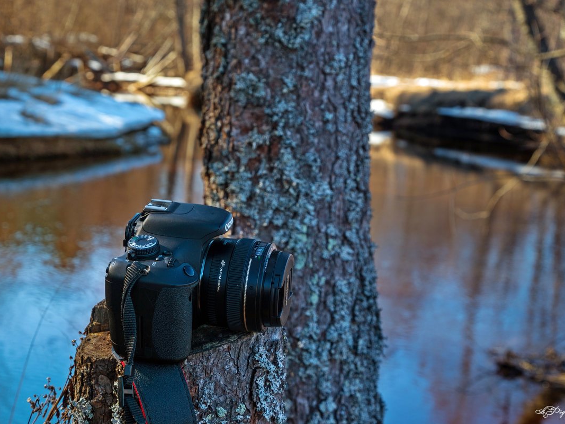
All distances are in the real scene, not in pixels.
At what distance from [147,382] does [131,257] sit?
0.27 m

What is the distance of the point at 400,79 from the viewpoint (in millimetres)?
17940

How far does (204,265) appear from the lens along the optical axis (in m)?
1.43

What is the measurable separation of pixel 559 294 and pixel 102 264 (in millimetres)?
3850

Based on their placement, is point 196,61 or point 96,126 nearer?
point 96,126

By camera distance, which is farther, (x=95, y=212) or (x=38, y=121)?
(x=38, y=121)

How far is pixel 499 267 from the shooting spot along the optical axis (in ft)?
18.9

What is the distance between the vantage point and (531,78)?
3.79 metres

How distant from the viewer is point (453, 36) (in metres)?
4.25

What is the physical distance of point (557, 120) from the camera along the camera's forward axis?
163 inches

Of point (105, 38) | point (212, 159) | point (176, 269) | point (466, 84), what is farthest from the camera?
point (105, 38)

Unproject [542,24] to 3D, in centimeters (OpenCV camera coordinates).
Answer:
(212, -153, 489)

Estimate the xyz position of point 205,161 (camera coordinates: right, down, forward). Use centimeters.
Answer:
(-30, -20, 234)

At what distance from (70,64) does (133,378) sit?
1338cm

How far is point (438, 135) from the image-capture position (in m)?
13.9

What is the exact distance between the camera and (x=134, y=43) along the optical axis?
19814 millimetres

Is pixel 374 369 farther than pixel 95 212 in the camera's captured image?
No

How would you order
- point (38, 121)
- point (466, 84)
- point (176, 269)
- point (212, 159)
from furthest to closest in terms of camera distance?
1. point (466, 84)
2. point (38, 121)
3. point (212, 159)
4. point (176, 269)

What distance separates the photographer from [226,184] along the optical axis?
7.41ft

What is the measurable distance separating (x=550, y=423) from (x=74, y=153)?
23.1 ft

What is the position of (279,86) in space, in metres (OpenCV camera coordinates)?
(-0.01, -0.46, 2.17)

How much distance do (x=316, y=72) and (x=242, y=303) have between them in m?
1.08

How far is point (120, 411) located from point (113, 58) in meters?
16.5
